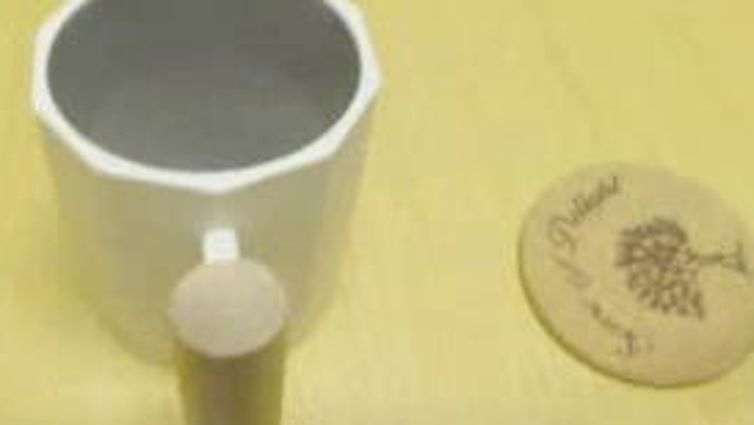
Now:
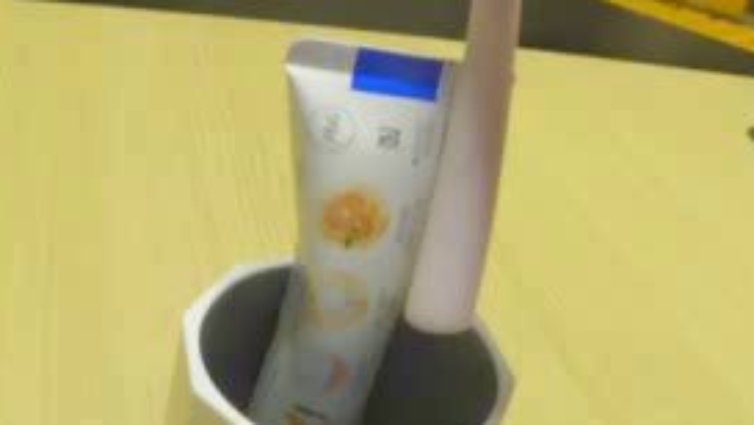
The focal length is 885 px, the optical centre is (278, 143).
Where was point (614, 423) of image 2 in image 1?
[594, 127]
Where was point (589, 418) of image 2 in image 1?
[568, 121]
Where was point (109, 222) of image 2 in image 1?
out of view
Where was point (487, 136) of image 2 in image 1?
moved
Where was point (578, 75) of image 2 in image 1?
out of view
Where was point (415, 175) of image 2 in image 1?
moved
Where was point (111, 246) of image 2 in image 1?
out of view
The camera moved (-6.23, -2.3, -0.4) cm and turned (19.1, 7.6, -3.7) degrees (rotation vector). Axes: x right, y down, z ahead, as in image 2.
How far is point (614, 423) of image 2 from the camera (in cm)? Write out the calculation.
Same point in image 1: (594, 127)
Lens distortion: too large to triangulate
Estimated depth ≈ 33.8 cm
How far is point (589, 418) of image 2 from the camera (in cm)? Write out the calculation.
Same point in image 1: (568, 121)
Lens distortion: too large to triangulate
Estimated depth ≈ 34.0 cm
